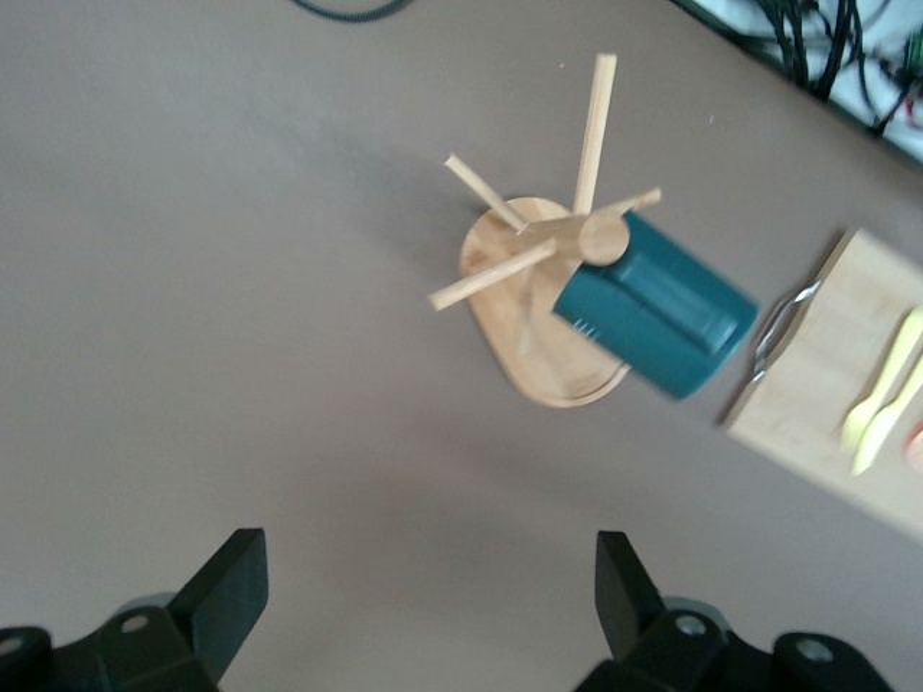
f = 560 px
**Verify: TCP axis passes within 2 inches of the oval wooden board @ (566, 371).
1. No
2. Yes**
1. No

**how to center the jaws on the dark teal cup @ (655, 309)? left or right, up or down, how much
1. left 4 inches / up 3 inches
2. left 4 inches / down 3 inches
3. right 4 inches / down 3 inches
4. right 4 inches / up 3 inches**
4. right 4 inches / up 3 inches

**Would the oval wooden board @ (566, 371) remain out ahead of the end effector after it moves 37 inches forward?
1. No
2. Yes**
1. No

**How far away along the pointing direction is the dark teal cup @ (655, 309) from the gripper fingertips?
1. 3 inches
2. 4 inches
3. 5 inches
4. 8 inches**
3. 5 inches

